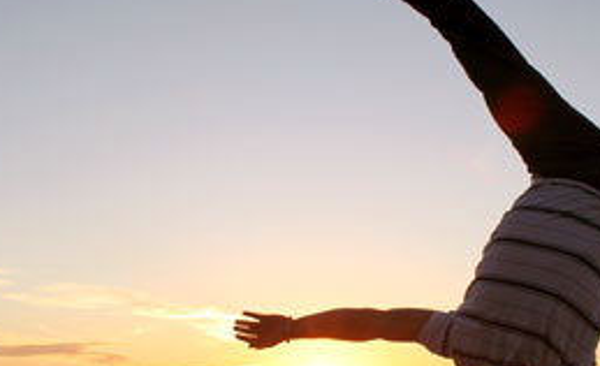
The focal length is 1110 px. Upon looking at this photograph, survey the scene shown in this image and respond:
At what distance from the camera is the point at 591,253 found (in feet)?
12.3

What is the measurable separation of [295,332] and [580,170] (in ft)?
3.93

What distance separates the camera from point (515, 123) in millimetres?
4127

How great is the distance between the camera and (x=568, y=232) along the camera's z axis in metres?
3.77

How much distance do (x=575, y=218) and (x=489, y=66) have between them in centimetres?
70

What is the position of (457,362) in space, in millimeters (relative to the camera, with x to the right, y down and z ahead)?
(557, 635, 3872)

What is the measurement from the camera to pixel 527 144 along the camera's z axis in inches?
161

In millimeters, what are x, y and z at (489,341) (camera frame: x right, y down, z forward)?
(649, 542, 3736)

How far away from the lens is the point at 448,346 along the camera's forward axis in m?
3.81

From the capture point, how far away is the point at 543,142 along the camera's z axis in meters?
4.05

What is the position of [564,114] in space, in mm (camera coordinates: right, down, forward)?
(977, -254, 4066)

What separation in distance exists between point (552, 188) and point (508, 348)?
2.05 feet

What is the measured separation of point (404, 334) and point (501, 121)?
913 mm

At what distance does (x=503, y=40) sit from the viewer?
4137 millimetres

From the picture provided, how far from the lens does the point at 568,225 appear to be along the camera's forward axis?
149 inches

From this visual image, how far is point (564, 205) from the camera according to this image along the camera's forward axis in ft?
12.6
